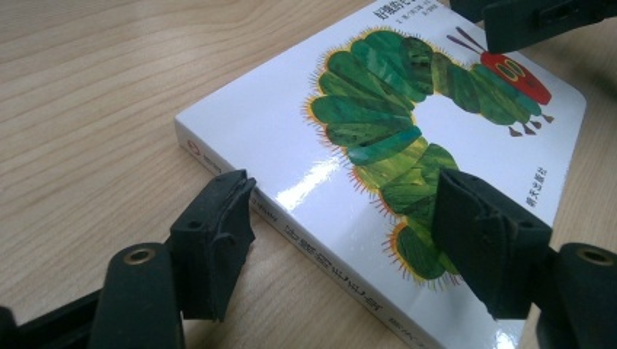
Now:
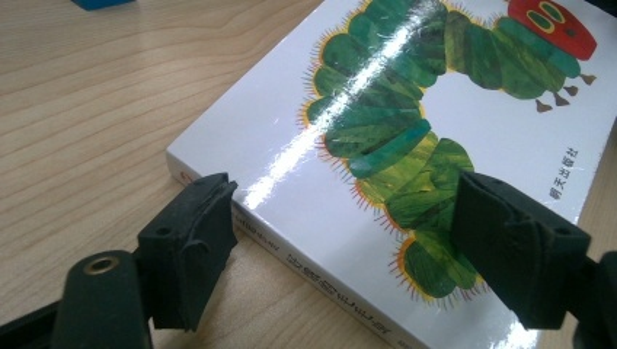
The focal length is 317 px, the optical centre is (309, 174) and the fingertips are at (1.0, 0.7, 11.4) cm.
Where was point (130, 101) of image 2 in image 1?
[126, 68]
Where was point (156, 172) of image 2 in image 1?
[152, 135]
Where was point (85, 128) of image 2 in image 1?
[83, 94]
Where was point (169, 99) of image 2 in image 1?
[164, 66]
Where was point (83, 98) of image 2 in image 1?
[80, 65]
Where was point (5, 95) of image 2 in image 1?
[4, 63]
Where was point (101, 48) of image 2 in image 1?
[96, 17]
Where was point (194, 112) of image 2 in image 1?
[189, 79]
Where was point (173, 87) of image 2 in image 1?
[169, 55]
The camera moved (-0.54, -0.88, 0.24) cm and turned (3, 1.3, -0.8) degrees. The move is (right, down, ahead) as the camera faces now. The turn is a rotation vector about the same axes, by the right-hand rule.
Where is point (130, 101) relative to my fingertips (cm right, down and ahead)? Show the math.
Same point in image 1: (126, 68)
Lens distortion: small
Without the rotation = (126, 68) rotated by (-3, -1.3, 0.8) degrees = (121, 82)
Parallax in y = 82 - 101 = -19 px
Pixels from centre = 82 - 174 = -92 px
Depth = (focal length × move down - pixels from centre × move ahead) / parallax = (317 × (-0.88) - (-92) × 0.24) / (-19) = (-278.96 - (-22.08)) / (-19) = -256.88 / (-19) = 13.5 cm
Right of the camera = (x - centre x) × depth / focal length = (130 - 309) × 13.5 / 317 = -7.6 cm
Down from the camera = (y - centre y) × depth / focal length = (101 - 174) × 13.5 / 317 = -3.1 cm
From the fingertips = (right, down, depth) - fingertips = (-7.6, -3.1, 13.5) - (1.0, 0.7, 11.4) = (-8.6, -3.8, 2.1) cm
Between the fingers? no
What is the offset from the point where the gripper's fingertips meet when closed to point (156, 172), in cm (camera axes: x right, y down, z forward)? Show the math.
Same point in image 1: (152, 135)
Lens distortion: small
Without the rotation = (152, 135) rotated by (-3, -1.3, 0.8) degrees = (144, 149)
Parallax in y = 149 - 172 = -23 px
Pixels from centre = 149 - 174 = -25 px
Depth = (focal length × move down - pixels from centre × move ahead) / parallax = (317 × (-0.88) - (-25) × 0.24) / (-23) = (-278.96 - (-6)) / (-23) = -272.96 / (-23) = 11.9 cm
Right of the camera = (x - centre x) × depth / focal length = (156 - 309) × 11.9 / 317 = -5.7 cm
Down from the camera = (y - centre y) × depth / focal length = (172 - 174) × 11.9 / 317 = -0.1 cm
From the fingertips = (right, down, depth) - fingertips = (-5.7, -0.1, 11.9) - (1.0, 0.7, 11.4) = (-6.7, -0.8, 0.5) cm
Between the fingers? no
